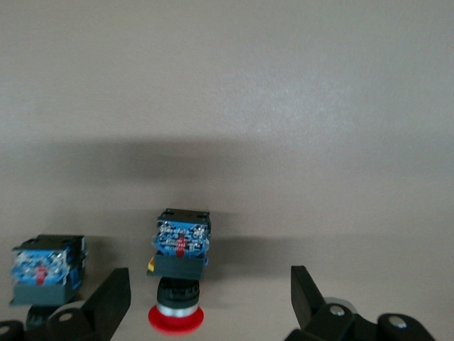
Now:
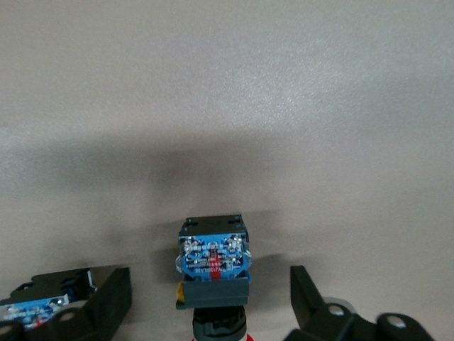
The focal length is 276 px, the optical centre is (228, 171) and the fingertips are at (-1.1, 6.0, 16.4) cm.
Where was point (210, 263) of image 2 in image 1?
[177, 243]
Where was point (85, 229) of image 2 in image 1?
[85, 204]
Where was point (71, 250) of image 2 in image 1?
[71, 219]
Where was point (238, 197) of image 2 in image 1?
[209, 199]
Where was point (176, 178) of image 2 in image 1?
[163, 176]
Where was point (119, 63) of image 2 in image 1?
[133, 82]
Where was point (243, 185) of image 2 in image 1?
[215, 191]
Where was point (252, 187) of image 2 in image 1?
[222, 193]
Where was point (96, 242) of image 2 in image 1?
[92, 215]
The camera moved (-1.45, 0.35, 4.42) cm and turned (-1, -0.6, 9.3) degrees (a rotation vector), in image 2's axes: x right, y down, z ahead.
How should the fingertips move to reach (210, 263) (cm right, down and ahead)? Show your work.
Match in image 1: (177, 243)
Lens distortion: small
With the camera's turn undone = (177, 243) rotated by (1, 0.6, -9.3) degrees = (192, 245)
Shift in x = 192 − 210 = -18 px
Pixels from centre = 192 − 228 = -36 px
Depth = (focal length × move right − pixels from centre × move ahead) ÷ shift = (276 × (-1.45) − (-36) × 4.42) ÷ (-18) = (-400.2 − (-159.12)) ÷ (-18) = -241.08 ÷ (-18) = 13.4 cm
Right of the camera = (x − centre x) × depth ÷ focal length = (210 − 228) × 13.4 ÷ 276 = -0.9 cm
Down from the camera = (y − centre y) × depth ÷ focal length = (263 − 171) × 13.4 ÷ 276 = 4.5 cm
From the fingertips = (right, down, depth) − fingertips = (-0.9, 4.5, 13.4) − (-1.1, 6.0, 16.4) = (0.2, -1.5, -3.0) cm
Would closing now pinch that exact spot? no
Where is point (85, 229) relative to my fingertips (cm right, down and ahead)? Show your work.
Match in image 1: (85, 204)
Lens distortion: small
With the camera's turn undone = (85, 204) rotated by (1, 0.6, -9.3) degrees = (96, 221)
Shift in x = 96 − 85 = 11 px
Pixels from centre = 96 − 228 = -132 px
Depth = (focal length × move right − pixels from centre × move ahead) ÷ shift = (276 × (-1.45) − (-132) × 4.42) ÷ 11 = (-400.2 − (-583.44)) ÷ 11 = 183.24 ÷ 11 = 16.7 cm
Right of the camera = (x − centre x) × depth ÷ focal length = (85 − 228) × 16.7 ÷ 276 = -8.7 cm
Down from the camera = (y − centre y) × depth ÷ focal length = (229 − 171) × 16.7 ÷ 276 = 3.5 cm
From the fingertips = (right, down, depth) − fingertips = (-8.7, 3.5, 16.7) − (-1.1, 6.0, 16.4) = (-7.6, -2.5, 0.3) cm
Would closing now pinch that exact spot? no
